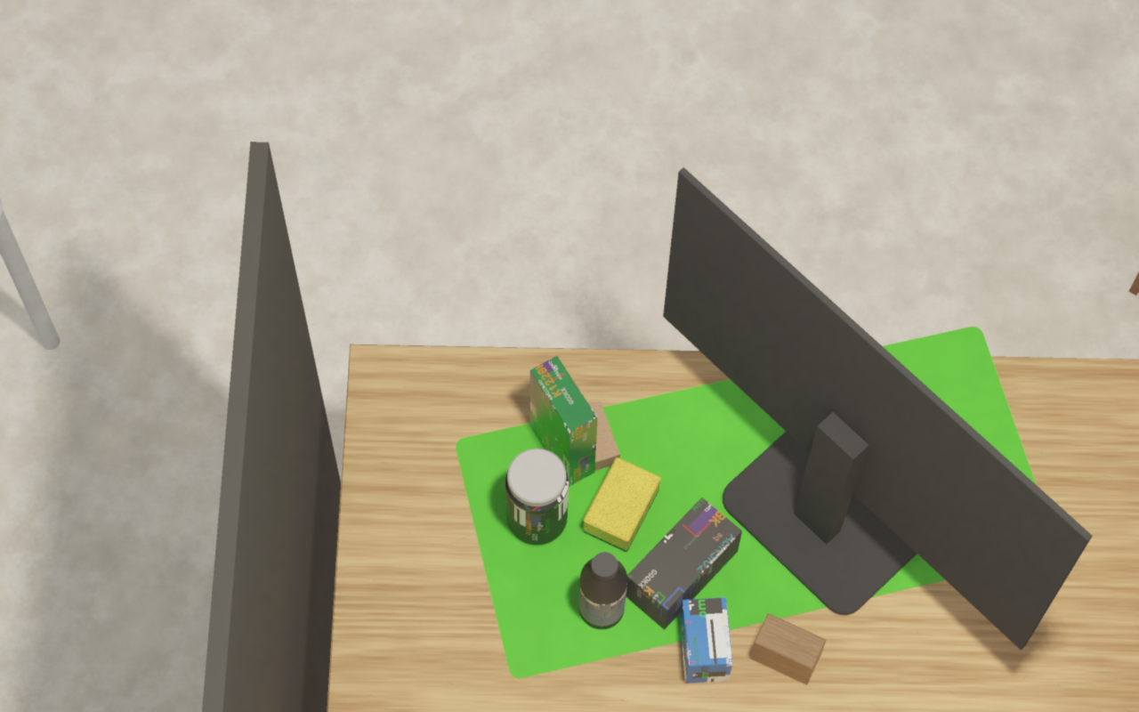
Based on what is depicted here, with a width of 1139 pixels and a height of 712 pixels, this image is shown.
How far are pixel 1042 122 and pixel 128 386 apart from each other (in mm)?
1516

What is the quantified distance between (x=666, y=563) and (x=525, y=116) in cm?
122.9

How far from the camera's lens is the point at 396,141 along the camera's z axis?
3749 millimetres

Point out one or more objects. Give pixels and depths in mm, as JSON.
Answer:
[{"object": "block", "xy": [787, 649], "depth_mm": 2701}, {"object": "box", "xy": [563, 419], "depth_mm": 2701}]

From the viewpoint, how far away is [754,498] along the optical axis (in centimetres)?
283.6

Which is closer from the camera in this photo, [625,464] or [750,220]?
[625,464]

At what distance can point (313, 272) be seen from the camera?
3648 millimetres

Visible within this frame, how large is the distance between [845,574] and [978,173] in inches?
44.79

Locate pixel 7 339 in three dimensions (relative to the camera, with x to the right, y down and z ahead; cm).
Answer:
(-86.6, -2.5, 359.4)

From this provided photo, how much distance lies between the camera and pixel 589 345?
3.600m

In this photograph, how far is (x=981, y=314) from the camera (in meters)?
3.629

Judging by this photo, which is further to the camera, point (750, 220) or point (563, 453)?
point (750, 220)

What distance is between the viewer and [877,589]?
2.790 meters

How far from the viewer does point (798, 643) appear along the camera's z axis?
2704 millimetres

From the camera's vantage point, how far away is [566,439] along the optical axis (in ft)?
8.957

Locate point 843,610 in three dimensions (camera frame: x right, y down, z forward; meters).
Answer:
(0.326, 0.304, 2.777)

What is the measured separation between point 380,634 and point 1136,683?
897 millimetres

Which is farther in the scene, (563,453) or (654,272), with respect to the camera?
(654,272)
